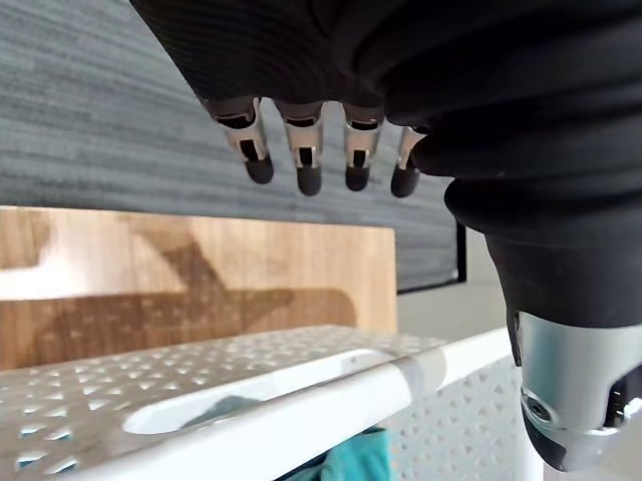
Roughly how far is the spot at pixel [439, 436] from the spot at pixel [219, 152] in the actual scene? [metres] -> My estimate is 0.638 m.
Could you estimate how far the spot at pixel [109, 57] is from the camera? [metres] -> Maybe 0.508 m.
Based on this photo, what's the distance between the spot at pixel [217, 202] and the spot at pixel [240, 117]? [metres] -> That's roughly 0.555 m.
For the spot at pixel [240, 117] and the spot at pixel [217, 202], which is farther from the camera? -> Farther: the spot at pixel [217, 202]
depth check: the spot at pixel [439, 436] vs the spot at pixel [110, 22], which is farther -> I'd go with the spot at pixel [110, 22].
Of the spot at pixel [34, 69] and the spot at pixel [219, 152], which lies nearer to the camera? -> The closer one is the spot at pixel [34, 69].
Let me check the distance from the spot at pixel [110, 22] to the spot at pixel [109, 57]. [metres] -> I get 0.063 m.
